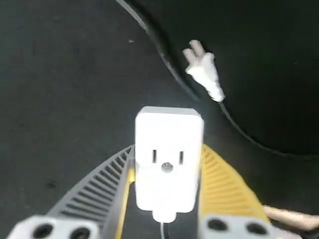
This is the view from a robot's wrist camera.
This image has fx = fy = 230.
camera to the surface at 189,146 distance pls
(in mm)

The surface at 189,146 lies at roughly 114 mm from the camera.

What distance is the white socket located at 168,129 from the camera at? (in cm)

Relative to the camera, the white socket located at 168,129 sits at a depth of 11.3 cm.

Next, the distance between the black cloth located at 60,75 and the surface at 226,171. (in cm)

In the real scene, the black cloth located at 60,75 and the surface at 226,171 are separated by 16.1 cm, point to point.

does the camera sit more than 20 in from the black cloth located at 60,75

no

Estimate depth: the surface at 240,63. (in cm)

In this image, the depth of the surface at 240,63 is roughly 18.8 cm.

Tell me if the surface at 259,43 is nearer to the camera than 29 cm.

yes

